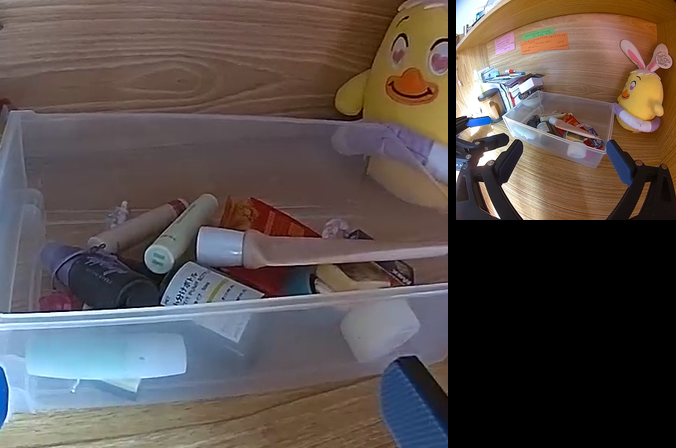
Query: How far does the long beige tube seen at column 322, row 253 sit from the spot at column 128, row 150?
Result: 14.0 centimeters
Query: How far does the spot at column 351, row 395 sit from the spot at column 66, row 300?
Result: 15.9 centimeters
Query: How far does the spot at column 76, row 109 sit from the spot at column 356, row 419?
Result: 29.9 centimeters
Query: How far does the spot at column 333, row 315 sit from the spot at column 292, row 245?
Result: 6.0 centimeters
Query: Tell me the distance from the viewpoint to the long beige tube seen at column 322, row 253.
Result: 24.4 centimeters
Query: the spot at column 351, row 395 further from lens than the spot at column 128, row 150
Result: No
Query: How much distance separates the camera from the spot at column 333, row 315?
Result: 19.7 centimeters
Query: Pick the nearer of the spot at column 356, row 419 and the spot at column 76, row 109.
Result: The spot at column 356, row 419
